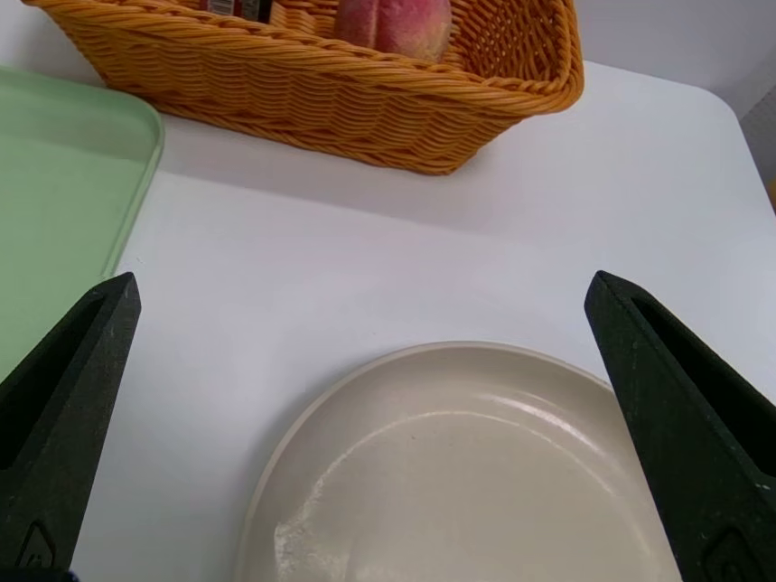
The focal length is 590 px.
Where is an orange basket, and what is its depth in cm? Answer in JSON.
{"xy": [271, 80], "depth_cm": 30.9}
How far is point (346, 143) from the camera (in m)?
0.354
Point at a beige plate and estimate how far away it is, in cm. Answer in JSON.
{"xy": [452, 508], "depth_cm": 25.0}
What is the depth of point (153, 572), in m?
0.224
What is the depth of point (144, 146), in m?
0.344
